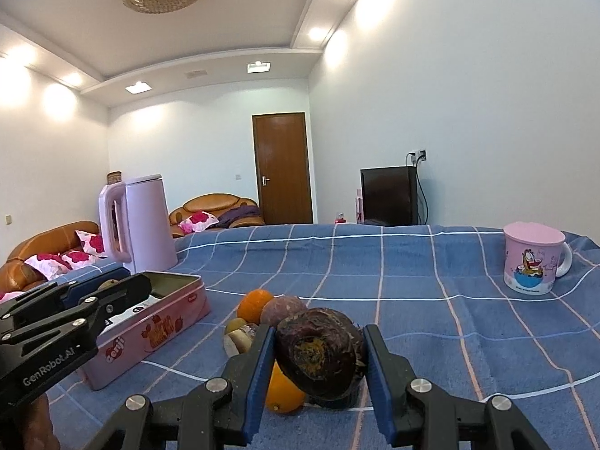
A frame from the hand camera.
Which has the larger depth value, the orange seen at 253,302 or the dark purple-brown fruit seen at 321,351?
orange
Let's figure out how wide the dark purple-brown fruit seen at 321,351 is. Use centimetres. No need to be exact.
4
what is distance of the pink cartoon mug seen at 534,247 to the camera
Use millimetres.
281
